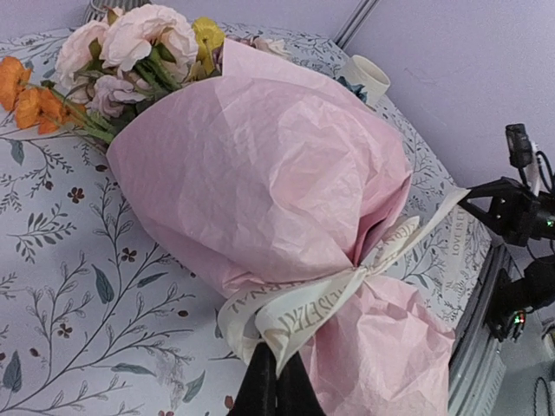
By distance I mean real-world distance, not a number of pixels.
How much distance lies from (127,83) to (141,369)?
0.220m

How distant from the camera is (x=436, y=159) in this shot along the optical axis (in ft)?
2.082

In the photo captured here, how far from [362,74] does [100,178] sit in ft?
1.462

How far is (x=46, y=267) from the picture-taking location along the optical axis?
19.1 cm

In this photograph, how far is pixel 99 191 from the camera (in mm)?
248

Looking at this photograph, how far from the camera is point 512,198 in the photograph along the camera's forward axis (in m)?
0.284

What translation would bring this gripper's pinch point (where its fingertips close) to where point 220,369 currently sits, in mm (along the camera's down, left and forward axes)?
(86, 45, 123)

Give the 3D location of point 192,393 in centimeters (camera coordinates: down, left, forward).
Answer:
(15.1, 6.6, 19.6)

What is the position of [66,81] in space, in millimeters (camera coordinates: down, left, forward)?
(-100, 171, 186)

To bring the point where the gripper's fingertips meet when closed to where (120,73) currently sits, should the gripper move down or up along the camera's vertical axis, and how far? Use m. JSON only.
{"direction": "up", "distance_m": 0.149}

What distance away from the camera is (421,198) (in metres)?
0.500

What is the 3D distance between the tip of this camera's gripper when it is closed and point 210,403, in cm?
15.9

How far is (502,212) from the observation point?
297 millimetres

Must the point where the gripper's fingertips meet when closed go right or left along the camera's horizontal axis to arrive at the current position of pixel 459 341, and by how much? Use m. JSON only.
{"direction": "right", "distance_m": 0.285}

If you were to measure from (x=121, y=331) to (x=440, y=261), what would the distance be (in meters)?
0.460

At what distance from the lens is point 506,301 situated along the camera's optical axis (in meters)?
0.436

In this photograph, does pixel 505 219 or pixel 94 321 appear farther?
pixel 505 219

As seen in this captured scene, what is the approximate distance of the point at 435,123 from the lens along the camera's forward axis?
26.66 inches

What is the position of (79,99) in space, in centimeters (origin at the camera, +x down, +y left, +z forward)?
(-9.1, 17.0, 20.8)

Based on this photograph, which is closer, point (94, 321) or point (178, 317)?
point (94, 321)

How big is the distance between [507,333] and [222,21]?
2.782 feet

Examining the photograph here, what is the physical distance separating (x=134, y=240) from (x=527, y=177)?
44.9 cm

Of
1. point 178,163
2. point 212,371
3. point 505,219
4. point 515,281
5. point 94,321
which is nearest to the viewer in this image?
point 178,163

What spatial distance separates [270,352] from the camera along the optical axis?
83mm

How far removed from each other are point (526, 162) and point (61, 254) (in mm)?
504

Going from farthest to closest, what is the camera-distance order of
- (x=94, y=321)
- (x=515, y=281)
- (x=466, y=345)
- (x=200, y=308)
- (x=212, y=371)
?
(x=515, y=281), (x=466, y=345), (x=200, y=308), (x=212, y=371), (x=94, y=321)

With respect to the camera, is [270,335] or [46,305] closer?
[270,335]
